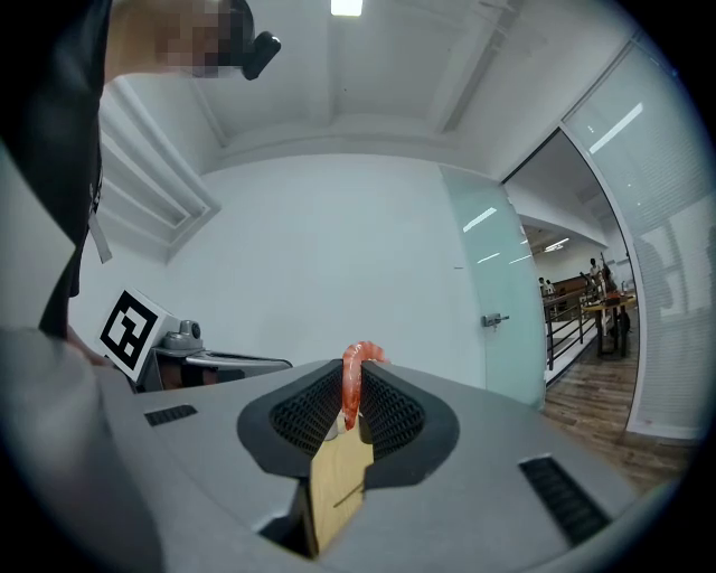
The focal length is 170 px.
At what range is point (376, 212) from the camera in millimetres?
1151

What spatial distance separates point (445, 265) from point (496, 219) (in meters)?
0.759

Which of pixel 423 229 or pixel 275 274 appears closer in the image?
pixel 275 274

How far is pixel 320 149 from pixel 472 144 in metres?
1.824

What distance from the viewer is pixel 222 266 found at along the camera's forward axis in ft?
3.227

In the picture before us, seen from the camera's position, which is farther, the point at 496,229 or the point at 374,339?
the point at 496,229

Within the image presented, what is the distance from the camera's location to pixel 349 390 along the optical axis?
0.338ft

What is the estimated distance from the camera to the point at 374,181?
1.213 m

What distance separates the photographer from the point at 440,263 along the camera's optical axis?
1108 millimetres

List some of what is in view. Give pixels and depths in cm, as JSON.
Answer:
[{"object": "shrimp", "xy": [352, 378], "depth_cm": 10.6}]

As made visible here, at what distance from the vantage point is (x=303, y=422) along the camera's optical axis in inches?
2.60

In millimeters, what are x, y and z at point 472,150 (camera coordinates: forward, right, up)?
(1523, 1425, 1629)

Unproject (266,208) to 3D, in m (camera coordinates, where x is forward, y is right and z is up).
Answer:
(1.096, -0.660, 0.540)

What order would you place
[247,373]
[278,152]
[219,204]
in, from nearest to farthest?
1. [247,373]
2. [219,204]
3. [278,152]

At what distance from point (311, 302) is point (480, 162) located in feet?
7.755

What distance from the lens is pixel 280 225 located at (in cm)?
107.5

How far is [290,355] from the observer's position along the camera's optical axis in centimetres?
91.1

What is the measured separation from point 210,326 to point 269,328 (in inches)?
17.29
